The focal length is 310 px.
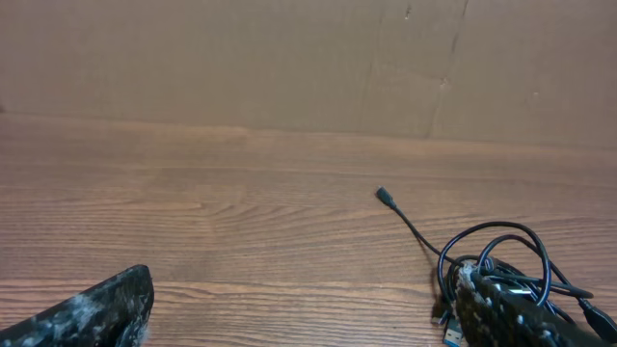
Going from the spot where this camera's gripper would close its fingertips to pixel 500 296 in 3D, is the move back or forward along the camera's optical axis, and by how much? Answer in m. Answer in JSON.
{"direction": "back", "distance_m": 0.020}

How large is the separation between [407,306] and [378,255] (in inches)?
2.55

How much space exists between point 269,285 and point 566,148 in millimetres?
709

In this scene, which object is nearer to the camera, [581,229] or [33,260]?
[33,260]

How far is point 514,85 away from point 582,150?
0.755 feet

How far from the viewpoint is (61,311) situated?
0.064 metres

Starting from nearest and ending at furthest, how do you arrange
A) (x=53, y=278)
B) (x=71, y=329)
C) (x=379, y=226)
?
1. (x=71, y=329)
2. (x=53, y=278)
3. (x=379, y=226)

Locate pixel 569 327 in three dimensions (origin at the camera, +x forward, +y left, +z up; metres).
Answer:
(0.062, -0.052, -0.031)

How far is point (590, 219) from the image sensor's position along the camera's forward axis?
44.0cm

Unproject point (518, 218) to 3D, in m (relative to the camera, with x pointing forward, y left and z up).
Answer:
(0.427, -0.287, -0.061)

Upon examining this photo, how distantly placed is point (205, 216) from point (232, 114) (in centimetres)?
28.3

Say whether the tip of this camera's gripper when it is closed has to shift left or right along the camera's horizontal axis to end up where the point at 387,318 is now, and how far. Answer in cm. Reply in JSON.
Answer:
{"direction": "right", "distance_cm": 6.9}

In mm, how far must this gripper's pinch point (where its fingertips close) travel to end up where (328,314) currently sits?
200

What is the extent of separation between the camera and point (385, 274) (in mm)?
320

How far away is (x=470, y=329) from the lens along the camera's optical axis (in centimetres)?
8.8

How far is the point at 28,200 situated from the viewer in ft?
1.211

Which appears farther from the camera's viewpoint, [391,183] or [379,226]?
[391,183]

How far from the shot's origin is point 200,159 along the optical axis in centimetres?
48.9

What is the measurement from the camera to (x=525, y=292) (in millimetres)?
265

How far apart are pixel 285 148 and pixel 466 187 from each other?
0.297m

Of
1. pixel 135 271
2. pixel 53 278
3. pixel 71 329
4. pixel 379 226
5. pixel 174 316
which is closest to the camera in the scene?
pixel 71 329

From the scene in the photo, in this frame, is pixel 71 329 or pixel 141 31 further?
pixel 141 31

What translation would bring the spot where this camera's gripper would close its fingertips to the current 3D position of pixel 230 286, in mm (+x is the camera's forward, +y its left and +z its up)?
(194, 72, -71)

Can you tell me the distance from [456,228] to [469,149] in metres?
0.277

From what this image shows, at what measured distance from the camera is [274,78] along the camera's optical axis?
1.877 feet

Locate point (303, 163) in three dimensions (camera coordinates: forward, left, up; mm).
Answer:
(505, 10, 17)

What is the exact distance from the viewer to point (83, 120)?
0.575m
